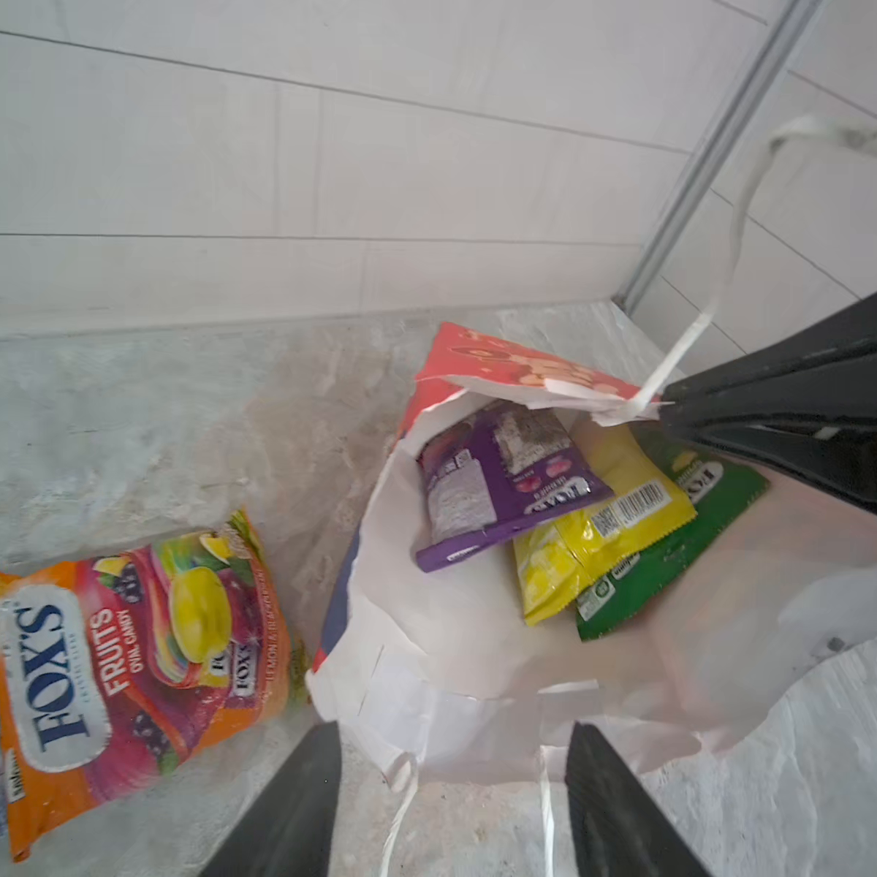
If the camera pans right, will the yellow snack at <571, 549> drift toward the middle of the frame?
yes
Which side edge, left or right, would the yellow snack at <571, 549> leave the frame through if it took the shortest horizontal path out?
right
